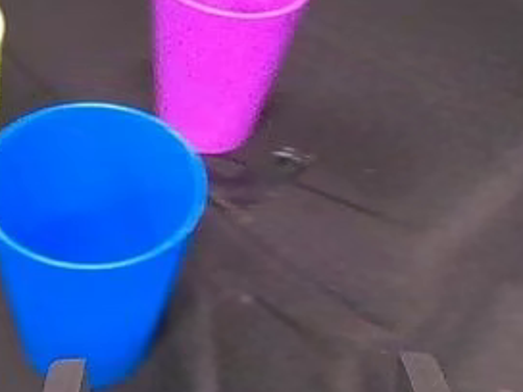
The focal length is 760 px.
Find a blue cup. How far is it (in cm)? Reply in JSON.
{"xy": [91, 187], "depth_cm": 25.6}
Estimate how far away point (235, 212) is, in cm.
31.8
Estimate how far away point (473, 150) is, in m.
0.365
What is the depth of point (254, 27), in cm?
28.3
